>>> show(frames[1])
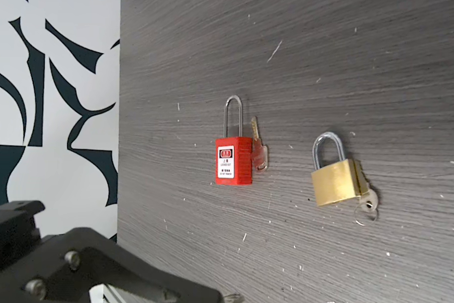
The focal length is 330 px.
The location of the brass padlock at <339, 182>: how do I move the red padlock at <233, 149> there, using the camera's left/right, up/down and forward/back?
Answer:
7.7 centimetres to the right, 3.1 centimetres down, 8.5 centimetres back.
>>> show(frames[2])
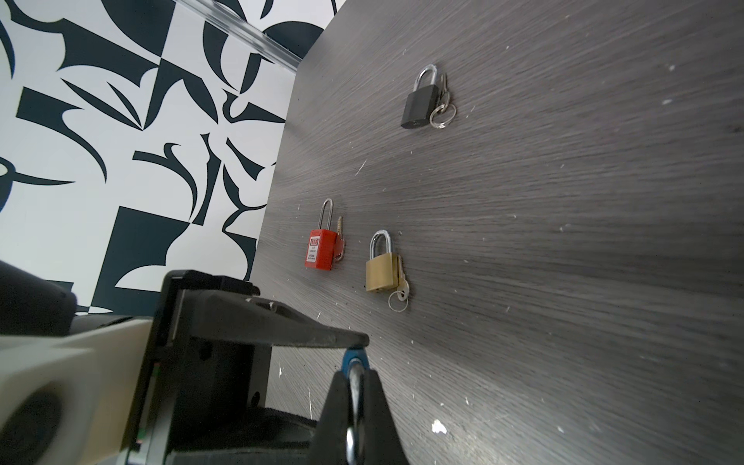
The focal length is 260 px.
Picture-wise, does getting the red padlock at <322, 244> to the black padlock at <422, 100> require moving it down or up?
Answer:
Up.
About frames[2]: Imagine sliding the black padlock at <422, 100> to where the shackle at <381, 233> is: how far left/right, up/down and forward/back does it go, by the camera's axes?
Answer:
3.5 centimetres to the left, 10.8 centimetres down, 1.7 centimetres forward.
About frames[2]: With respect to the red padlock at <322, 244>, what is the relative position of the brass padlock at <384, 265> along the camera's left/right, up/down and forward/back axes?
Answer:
6.5 centimetres to the right, 1.4 centimetres down, 9.0 centimetres back.
